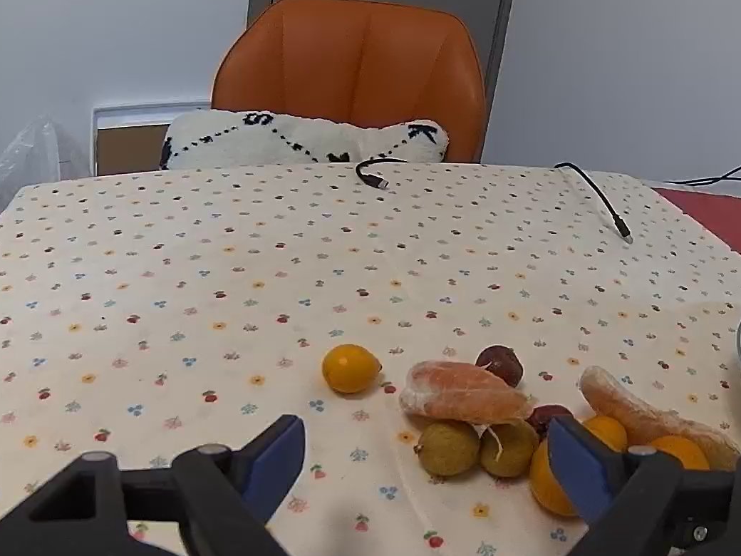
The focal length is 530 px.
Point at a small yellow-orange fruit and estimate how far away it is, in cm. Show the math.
Pixel: (350, 368)
Endpoints: (326, 382), (376, 357)
Span in the image = √((376 - 326)² + (382 - 357)²) = 56 px
Physical span ≈ 2.7 cm
Distance = focal length · physical span / span in the image = 530 · 2.7 / 56 = 25.6 cm
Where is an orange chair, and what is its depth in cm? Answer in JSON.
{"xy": [350, 72], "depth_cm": 88.4}
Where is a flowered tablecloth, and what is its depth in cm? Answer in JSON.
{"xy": [149, 279], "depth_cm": 30.2}
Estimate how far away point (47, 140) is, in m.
1.14
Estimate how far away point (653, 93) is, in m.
1.15
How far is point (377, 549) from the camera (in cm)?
18.3
